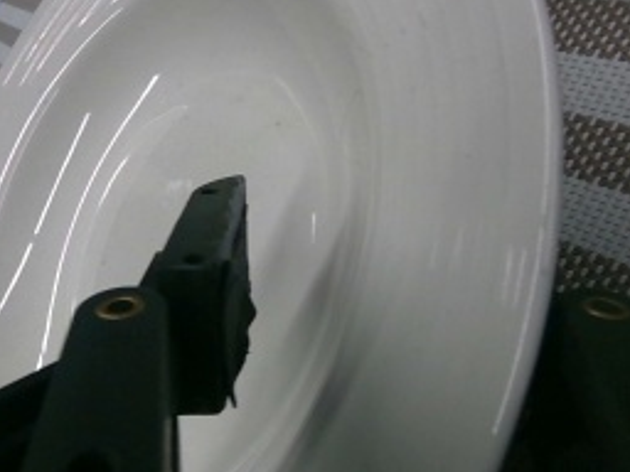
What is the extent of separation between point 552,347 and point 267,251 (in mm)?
70

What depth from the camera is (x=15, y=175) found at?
7.18 inches

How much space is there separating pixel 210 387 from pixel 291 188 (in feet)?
0.20

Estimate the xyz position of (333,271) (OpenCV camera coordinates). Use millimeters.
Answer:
(4, 7, 110)

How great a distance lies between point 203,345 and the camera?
7.7 centimetres

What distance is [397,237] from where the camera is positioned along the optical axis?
8.2cm

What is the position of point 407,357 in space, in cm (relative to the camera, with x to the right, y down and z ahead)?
(1.3, 1.7, 7.3)

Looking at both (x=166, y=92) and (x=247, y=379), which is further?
(x=166, y=92)

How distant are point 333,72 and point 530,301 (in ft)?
0.24

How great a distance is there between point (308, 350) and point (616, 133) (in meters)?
0.07

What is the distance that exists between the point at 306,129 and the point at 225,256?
0.06 meters

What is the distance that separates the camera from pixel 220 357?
7.7cm

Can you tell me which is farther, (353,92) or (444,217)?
(353,92)

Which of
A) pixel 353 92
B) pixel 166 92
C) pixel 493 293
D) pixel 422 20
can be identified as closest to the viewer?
pixel 493 293

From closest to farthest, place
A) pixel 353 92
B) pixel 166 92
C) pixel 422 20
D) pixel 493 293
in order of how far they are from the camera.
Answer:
pixel 493 293 < pixel 422 20 < pixel 353 92 < pixel 166 92

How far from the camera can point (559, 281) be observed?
0.09m

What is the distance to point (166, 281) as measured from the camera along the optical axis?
77mm

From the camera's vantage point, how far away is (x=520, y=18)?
0.07m

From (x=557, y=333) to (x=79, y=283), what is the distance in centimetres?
14.7

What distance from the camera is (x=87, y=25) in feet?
0.57

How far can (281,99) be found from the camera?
13.6 cm

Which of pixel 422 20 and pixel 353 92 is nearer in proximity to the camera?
pixel 422 20

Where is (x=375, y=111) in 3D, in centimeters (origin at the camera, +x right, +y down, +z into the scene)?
(1.0, -2.1, 9.3)
